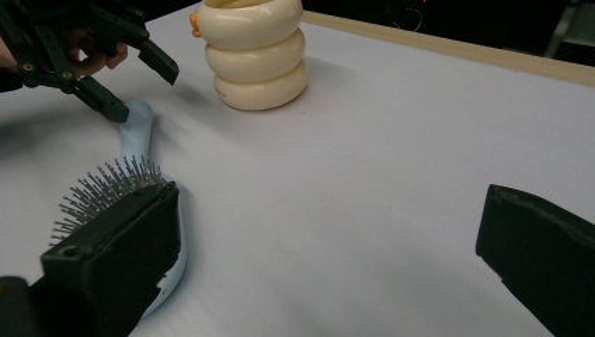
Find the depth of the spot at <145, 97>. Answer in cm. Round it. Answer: 37
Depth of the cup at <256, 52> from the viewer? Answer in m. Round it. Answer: 0.27
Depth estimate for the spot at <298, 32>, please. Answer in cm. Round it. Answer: 29
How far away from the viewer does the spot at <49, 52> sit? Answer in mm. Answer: 232
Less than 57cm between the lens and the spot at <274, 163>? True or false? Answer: True
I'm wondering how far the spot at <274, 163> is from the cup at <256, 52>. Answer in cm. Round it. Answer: 10
